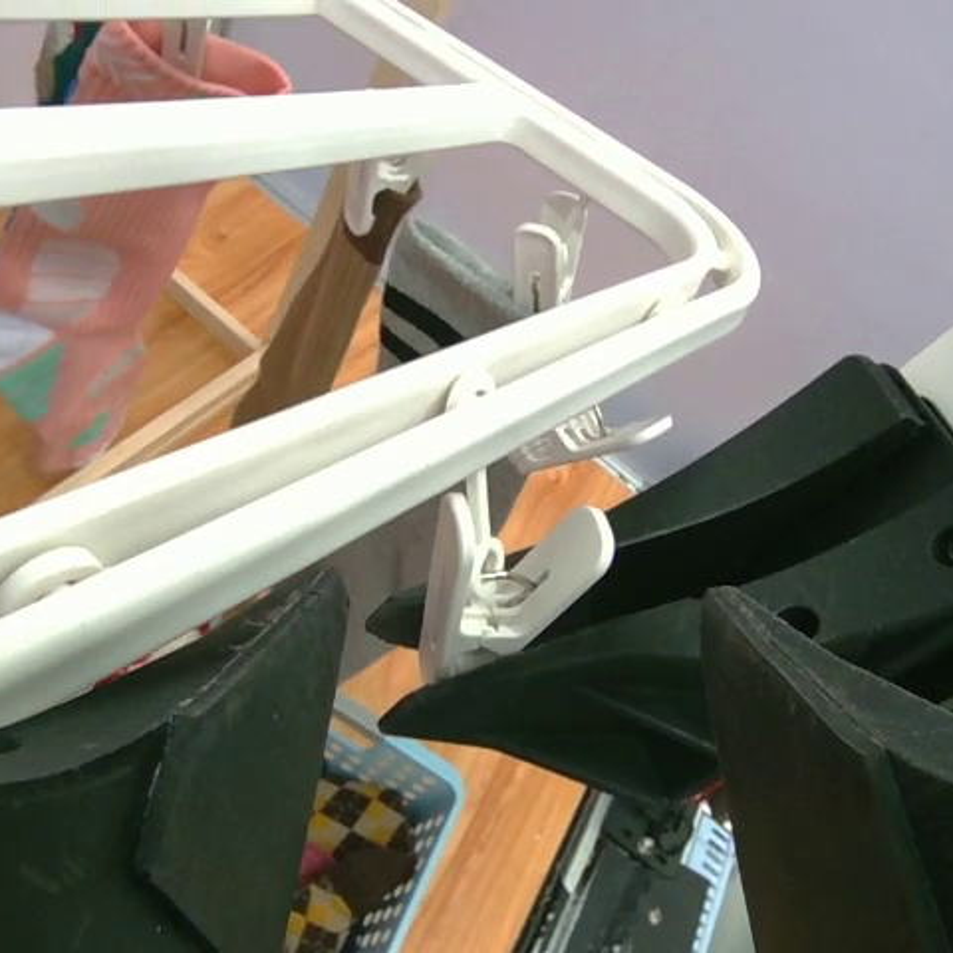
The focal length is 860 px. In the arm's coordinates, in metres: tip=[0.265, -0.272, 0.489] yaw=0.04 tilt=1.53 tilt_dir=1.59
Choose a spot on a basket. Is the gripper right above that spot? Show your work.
Basket: pixel (394, 763)
Where the gripper would land: (463, 650)
Error right in the picture ≈ 0.108 m (measured in the arm's xy plane; from this camera angle, the point appears left of the landing spot)
Error up in the picture ≈ 0.119 m (measured in the arm's xy plane; from this camera angle, the point appears below the landing spot)
Picture right, in the arm's axes = (cos(yaw), sin(yaw)) = (cos(0.04), sin(0.04)) = (0.999, 0.040)
Picture up, in the arm's axes = (-sin(yaw), cos(yaw)) = (-0.040, 0.999)
Move = error right × picture right + error up × picture up = 0.108 × (0.999, 0.040) + 0.119 × (-0.040, 0.999) = (0.103, 0.123) m
Target = tip + move = (0.265, -0.272) + (0.103, 0.123) = (0.368, -0.149) m
Length of the move = √(0.103² + 0.123²) = 0.160 m
Lined up (within 0.02 m)? 0.160 ≥ 0.02, so no
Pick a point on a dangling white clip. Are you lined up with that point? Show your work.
Dangling white clip: pixel (493, 604)
Where the gripper would land: (463, 650)
Error right in the picture ≈ 0.004 m
Error up in the picture ≈ 0.011 m
Picture right, in the arm's axes = (cos(yaw), sin(yaw)) = (cos(0.04), sin(0.04)) = (0.999, 0.040)
Picture up, in the arm's axes = (-sin(yaw), cos(yaw)) = (-0.040, 0.999)
Move = error right × picture right + error up × picture up = 0.004 × (0.999, 0.040) + 0.011 × (-0.040, 0.999) = (0.004, 0.011) m
Target = tip + move = (0.265, -0.272) + (0.004, 0.011) = (0.269, -0.261) m
Length of the move = √(0.004² + 0.011²) = 0.012 m
Lined up (within 0.02 m)? 0.012 < 0.02, so yes
